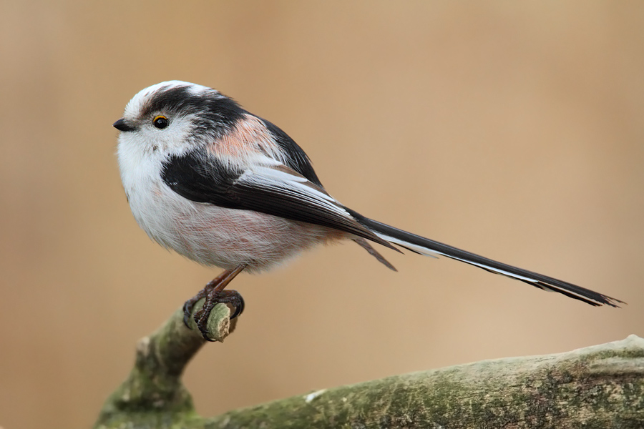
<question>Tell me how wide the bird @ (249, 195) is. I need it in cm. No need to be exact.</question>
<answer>6cm</answer>
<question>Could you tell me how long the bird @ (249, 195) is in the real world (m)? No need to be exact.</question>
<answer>around 0.14m</answer>
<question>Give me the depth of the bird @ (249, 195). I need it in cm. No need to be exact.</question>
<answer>Somewhere near 21cm.</answer>
